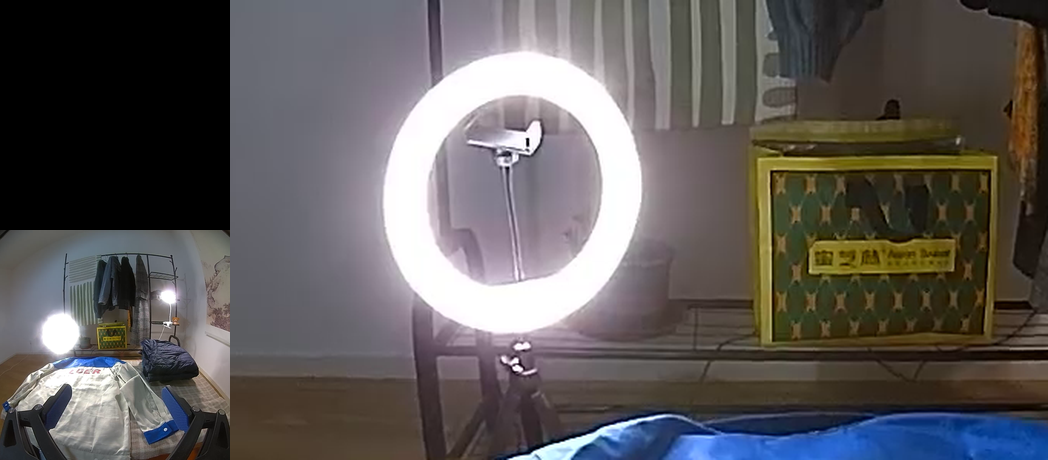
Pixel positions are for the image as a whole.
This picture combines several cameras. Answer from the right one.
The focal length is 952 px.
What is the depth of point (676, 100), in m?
1.314
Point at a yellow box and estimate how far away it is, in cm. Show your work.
Pixel: (870, 248)
Endpoints: (871, 348), (875, 152)
Span in pixels = √((875 − 871)² + (348 − 152)²) = 196 px
True span ≈ 28.0 cm
Distance from the camera = focal length × true span / span in pixels = 952 × 28.0 / 196 = 136.0 cm
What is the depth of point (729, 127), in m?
1.383
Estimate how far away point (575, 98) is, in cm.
89.8
